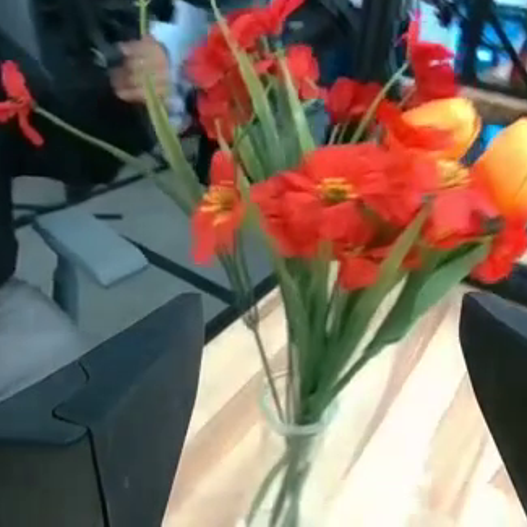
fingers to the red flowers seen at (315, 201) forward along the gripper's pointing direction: 9.5 centimetres.
